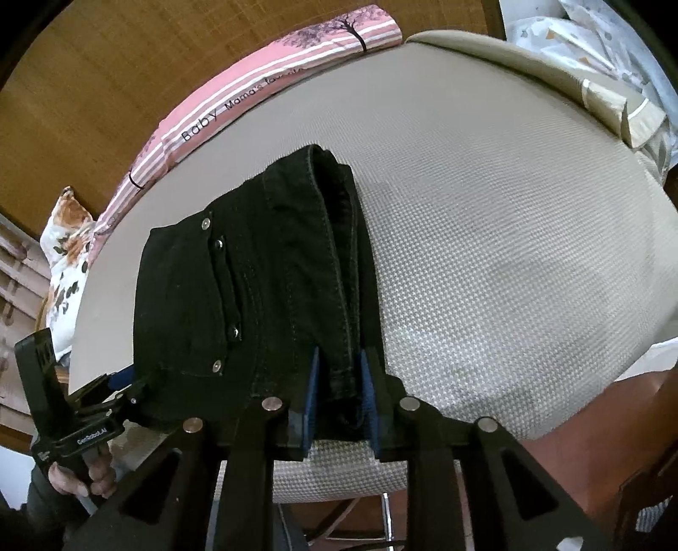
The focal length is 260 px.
The depth of point column 293, row 342 is 13.5 centimetres.
The distance between the lens and point column 467, row 181 is 17.1 centimetres.
Subtracting the depth of point column 237, row 493 from that of point column 132, row 224 gives 41.5 centimetres.
